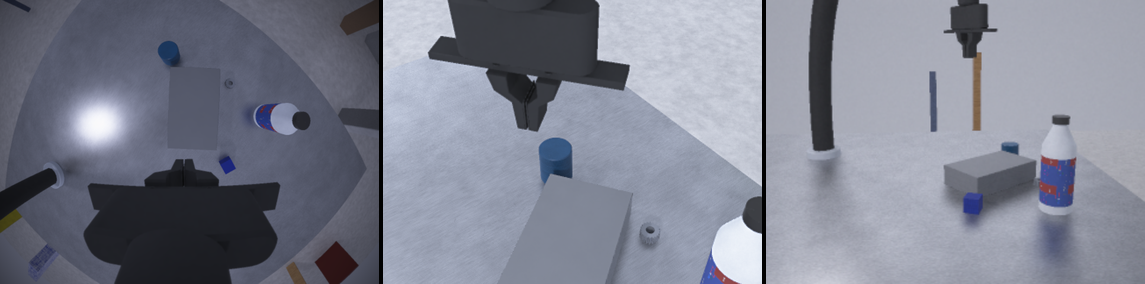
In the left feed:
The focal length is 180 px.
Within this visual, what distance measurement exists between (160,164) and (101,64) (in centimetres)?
31.0

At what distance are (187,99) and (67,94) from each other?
35.5 centimetres

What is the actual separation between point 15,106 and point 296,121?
256.8 cm

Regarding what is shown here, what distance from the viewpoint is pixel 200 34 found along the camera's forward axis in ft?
1.230

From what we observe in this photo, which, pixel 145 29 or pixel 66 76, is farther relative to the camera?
pixel 66 76

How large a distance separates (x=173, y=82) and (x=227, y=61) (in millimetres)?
143

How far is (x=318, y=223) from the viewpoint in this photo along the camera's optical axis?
0.461 meters

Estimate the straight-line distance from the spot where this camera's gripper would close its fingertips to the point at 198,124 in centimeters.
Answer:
22.6

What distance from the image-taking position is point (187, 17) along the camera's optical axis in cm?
36.7

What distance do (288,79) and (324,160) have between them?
0.266 metres

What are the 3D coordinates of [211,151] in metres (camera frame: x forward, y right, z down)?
(0.426, 0.053, 0.024)

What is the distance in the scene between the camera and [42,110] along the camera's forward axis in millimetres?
420

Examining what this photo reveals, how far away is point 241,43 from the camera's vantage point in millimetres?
375

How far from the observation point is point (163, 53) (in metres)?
0.337

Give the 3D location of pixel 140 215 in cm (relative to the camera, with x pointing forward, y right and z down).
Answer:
(7.3, -2.2, 3.3)

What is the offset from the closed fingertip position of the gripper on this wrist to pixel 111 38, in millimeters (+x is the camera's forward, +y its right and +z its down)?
(225, -204, -304)

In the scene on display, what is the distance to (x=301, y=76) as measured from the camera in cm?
38.2

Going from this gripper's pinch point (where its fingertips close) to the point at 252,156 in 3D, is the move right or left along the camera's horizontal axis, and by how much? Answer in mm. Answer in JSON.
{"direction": "right", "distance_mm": 165}

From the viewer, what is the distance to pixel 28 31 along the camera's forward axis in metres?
1.174

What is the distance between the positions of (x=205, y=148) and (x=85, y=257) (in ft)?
2.190

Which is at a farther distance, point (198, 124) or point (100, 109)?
point (100, 109)

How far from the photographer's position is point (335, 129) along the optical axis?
40.2 centimetres

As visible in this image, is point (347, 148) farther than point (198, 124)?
Yes

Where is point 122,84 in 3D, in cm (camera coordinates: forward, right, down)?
(40.2, -16.9, -14.5)
